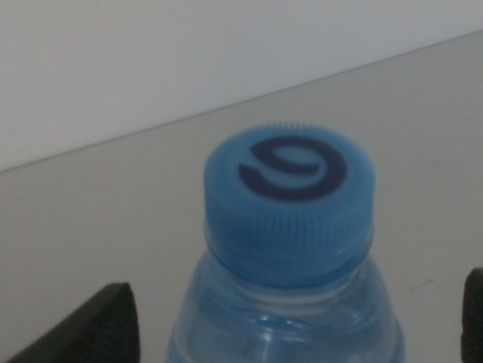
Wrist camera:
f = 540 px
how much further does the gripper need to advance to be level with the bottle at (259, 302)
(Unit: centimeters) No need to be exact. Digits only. 13
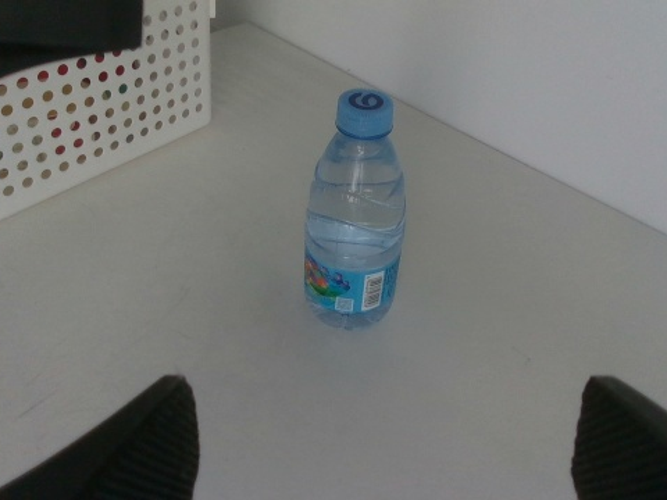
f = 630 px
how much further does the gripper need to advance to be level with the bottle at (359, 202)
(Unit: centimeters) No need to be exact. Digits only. 25
